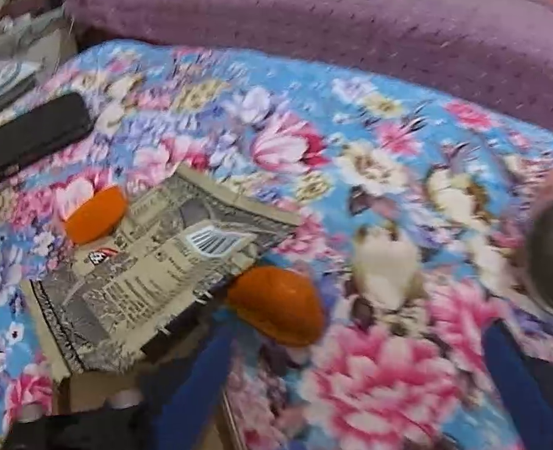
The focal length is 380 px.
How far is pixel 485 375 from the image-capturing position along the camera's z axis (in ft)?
0.421

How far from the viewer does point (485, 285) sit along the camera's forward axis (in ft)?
0.519

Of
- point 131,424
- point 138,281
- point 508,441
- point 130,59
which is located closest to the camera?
point 131,424

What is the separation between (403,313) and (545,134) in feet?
0.698

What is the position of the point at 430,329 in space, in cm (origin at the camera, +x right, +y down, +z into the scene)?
(6.5, 4.6, 14.8)

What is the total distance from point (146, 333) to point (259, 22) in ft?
2.939

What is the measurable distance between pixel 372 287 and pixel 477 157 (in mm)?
128

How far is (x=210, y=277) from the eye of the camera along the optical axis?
0.147 metres

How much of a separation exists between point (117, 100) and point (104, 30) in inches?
42.45

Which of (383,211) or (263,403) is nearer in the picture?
(263,403)

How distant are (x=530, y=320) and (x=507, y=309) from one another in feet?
0.042

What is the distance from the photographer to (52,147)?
0.255m

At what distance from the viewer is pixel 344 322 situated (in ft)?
0.511

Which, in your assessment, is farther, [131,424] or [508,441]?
[508,441]

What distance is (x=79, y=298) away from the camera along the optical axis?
15.5 cm

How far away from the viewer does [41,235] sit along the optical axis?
199 mm

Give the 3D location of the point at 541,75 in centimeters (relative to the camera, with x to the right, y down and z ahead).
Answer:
(54.0, -32.1, 59.7)

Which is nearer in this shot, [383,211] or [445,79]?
[383,211]

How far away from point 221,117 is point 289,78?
0.073m

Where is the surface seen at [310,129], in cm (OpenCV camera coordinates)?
(2.2, -6.5, 25.1)

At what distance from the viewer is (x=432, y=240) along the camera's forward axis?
0.179 m

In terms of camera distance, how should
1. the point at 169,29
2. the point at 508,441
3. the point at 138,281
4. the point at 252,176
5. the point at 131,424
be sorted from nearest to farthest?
1. the point at 131,424
2. the point at 508,441
3. the point at 138,281
4. the point at 252,176
5. the point at 169,29

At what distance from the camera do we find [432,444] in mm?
113
